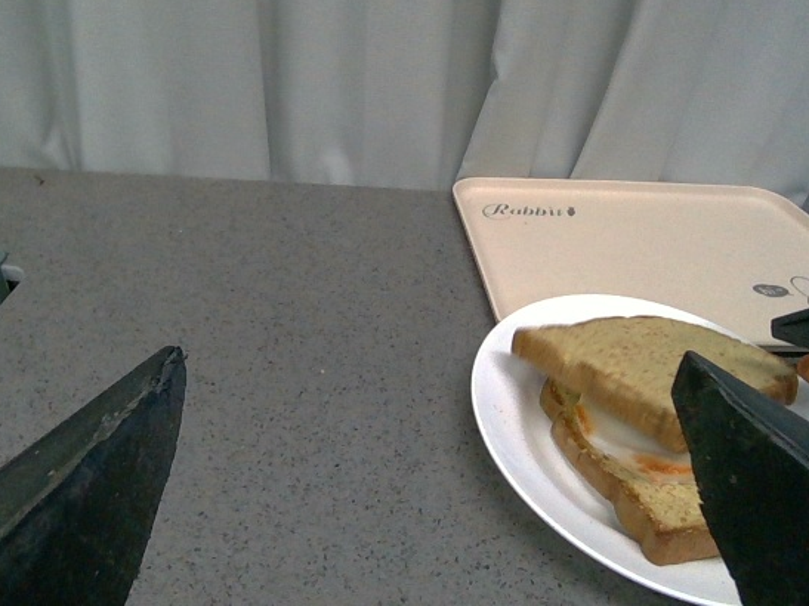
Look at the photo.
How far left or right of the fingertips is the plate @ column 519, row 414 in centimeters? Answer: 8.3 right
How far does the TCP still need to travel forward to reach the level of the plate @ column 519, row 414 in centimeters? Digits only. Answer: 19.1
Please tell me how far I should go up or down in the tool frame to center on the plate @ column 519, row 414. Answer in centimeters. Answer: 20.0 down
